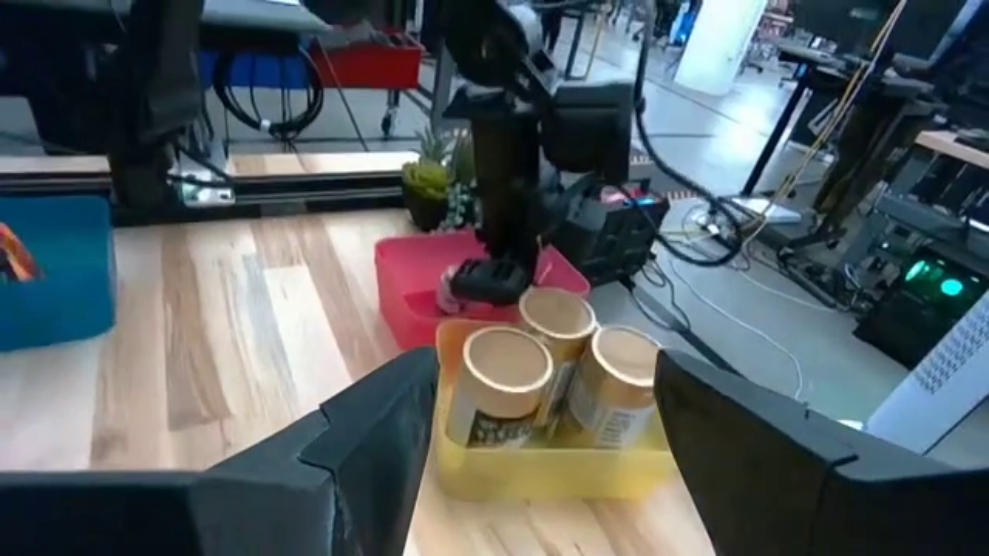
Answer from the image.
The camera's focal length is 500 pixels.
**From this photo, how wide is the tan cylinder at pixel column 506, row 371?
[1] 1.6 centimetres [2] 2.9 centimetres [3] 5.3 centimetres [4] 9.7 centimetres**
[3]

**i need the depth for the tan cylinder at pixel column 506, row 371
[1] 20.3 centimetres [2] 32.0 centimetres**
[2]

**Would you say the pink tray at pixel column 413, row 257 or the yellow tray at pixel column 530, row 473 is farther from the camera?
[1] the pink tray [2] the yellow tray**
[1]

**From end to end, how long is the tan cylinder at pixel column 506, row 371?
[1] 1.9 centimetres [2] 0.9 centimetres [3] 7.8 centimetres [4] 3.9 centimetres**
[3]

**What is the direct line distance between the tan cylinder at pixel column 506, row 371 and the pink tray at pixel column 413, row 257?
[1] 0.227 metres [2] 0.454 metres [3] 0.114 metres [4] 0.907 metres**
[1]

